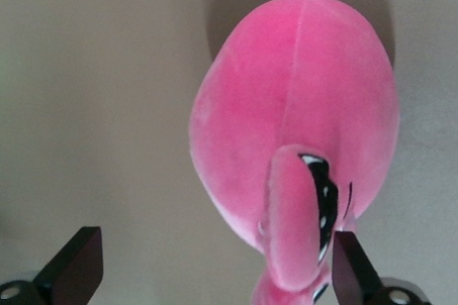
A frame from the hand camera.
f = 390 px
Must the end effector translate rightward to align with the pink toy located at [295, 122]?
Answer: Yep
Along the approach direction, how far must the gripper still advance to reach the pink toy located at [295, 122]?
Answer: 1.4 in
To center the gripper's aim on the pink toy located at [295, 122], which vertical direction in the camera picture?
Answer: Up
